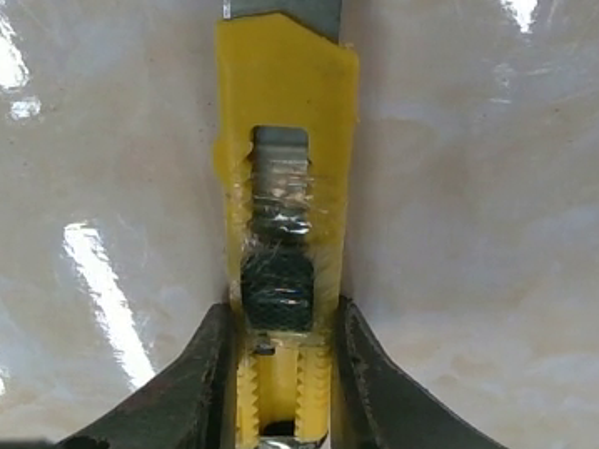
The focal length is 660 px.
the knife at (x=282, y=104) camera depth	11 centimetres
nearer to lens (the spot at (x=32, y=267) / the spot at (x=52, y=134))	the spot at (x=52, y=134)
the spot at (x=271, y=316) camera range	13 centimetres
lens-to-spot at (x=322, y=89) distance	10 centimetres
